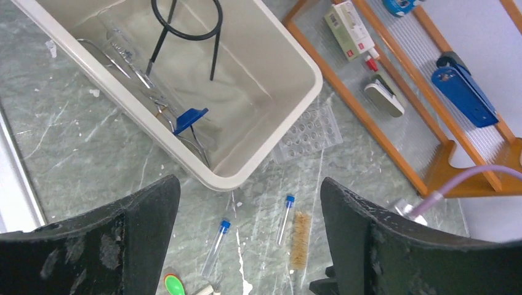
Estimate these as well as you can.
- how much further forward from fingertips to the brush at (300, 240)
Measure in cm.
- Close to 8.4 cm.
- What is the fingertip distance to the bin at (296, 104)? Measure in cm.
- I'd put it at 20.0 cm.
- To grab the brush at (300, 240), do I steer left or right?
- Right, that's it.
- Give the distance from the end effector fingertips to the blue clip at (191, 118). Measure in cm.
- Looks like 21.2 cm.
